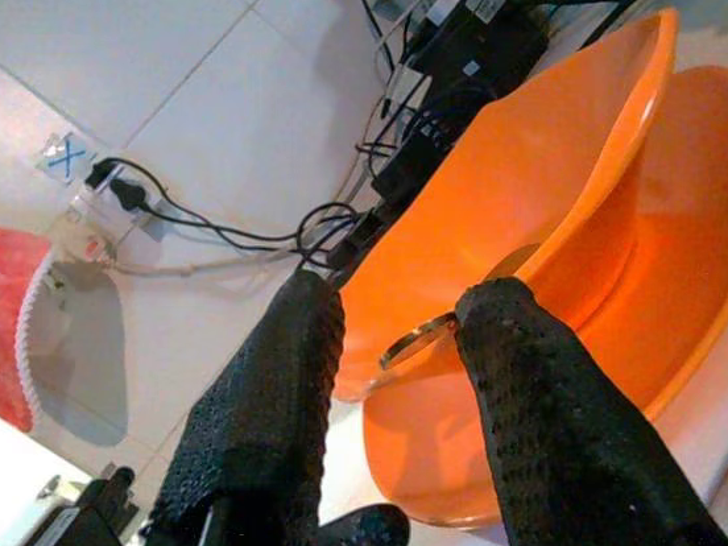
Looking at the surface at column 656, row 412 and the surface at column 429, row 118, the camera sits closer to the surface at column 656, row 412.
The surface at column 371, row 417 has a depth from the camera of 27.2 cm.
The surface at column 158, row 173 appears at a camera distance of 72.1 cm.
